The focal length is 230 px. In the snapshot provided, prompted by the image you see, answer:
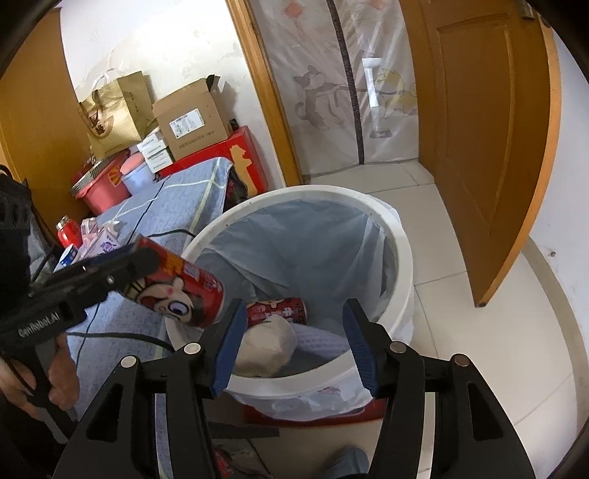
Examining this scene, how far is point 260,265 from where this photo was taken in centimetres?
32.3

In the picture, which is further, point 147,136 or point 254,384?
point 147,136

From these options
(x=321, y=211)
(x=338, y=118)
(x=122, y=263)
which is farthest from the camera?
(x=338, y=118)

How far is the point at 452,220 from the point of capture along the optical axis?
81.0 centimetres

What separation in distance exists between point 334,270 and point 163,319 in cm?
21.8

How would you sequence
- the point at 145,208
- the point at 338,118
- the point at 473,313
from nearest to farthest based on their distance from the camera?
the point at 145,208 < the point at 473,313 < the point at 338,118

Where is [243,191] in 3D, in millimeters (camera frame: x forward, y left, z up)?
(583, 130, 150)

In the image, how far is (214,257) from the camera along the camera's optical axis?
278 millimetres

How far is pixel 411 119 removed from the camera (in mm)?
1052

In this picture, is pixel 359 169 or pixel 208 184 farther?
pixel 359 169

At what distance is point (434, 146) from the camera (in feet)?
3.08

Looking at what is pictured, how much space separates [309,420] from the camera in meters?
0.19

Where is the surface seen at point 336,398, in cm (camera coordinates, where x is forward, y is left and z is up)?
(15.8, -3.8, -12.7)

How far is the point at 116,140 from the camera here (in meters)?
0.64

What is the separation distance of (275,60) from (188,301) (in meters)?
1.20

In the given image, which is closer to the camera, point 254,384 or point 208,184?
point 254,384

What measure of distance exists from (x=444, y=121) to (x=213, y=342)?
110.0 cm

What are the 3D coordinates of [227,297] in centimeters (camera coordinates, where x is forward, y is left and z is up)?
(30.0, 8.9, -6.9)

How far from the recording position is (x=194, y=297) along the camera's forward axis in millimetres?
152

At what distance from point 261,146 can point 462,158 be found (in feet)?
2.77

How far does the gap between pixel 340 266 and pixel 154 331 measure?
0.764 ft

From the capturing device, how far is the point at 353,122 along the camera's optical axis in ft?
3.62

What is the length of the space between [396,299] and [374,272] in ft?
0.28
